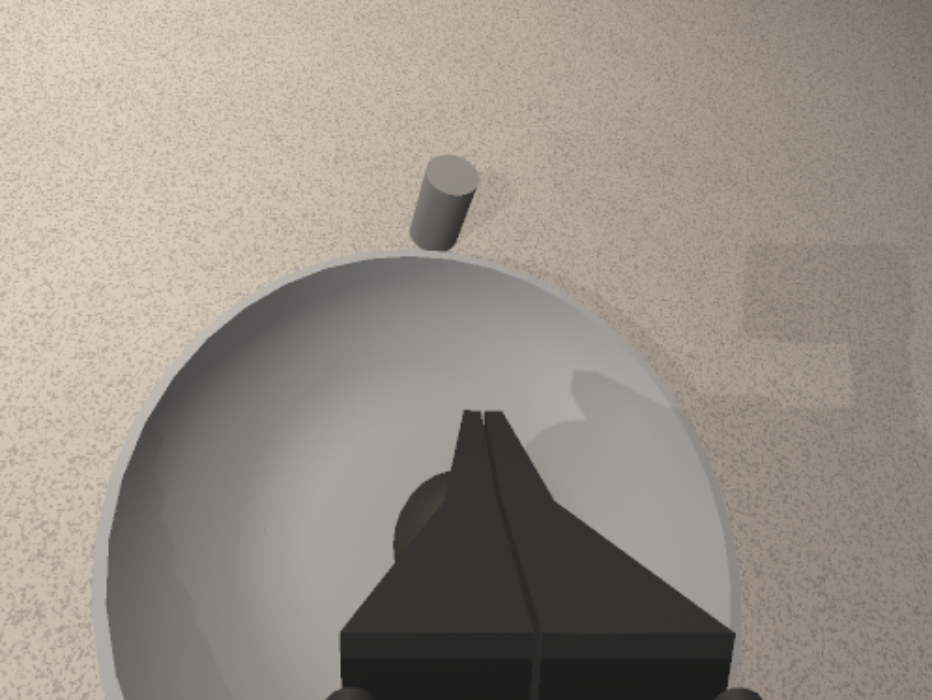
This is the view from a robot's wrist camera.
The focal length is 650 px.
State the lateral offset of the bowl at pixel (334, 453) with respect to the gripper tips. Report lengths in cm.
4.2 cm left
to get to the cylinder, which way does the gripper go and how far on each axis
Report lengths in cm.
0.7 cm left / 2.6 cm up / 11.8 cm forward
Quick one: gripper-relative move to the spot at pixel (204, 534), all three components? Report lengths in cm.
7.3 cm left / 5.1 cm down / 3.3 cm forward
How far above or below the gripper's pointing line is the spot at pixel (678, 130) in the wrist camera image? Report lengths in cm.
4.7 cm up
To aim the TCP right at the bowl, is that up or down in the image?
down
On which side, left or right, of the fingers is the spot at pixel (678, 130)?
right
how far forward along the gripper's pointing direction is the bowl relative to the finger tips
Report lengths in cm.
6.4 cm
